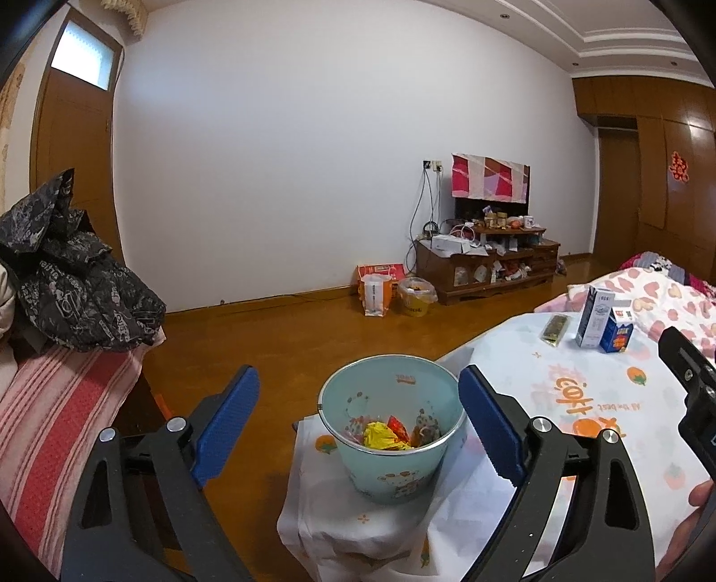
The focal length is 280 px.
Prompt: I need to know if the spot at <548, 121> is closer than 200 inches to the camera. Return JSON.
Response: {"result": true}

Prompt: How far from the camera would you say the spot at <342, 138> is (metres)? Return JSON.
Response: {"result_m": 1.803}

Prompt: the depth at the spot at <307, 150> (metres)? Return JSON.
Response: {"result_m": 1.773}

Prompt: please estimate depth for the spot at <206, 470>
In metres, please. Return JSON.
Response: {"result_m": 0.062}

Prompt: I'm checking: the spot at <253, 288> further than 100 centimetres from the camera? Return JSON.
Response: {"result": true}

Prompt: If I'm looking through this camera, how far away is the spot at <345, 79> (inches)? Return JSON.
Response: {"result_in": 63.9}

